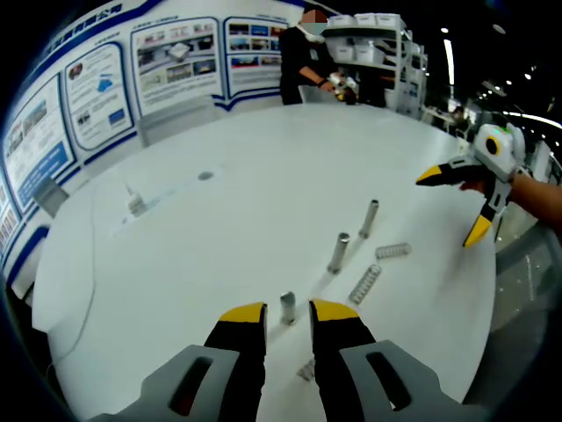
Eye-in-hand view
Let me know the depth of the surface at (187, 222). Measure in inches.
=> about 10.8 inches
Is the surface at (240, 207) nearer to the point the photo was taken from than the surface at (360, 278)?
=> no
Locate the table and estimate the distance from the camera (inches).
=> (290, 167), 15.6 inches
